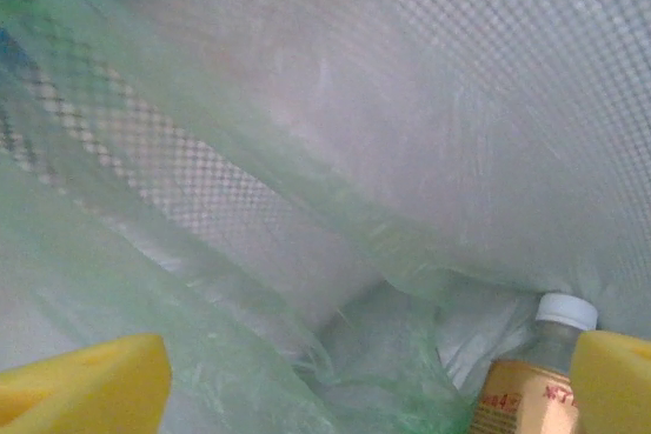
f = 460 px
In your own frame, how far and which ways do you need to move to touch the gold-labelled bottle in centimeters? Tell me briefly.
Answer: Estimate: 7.1 centimetres right, 11.5 centimetres down and 7.2 centimetres forward.
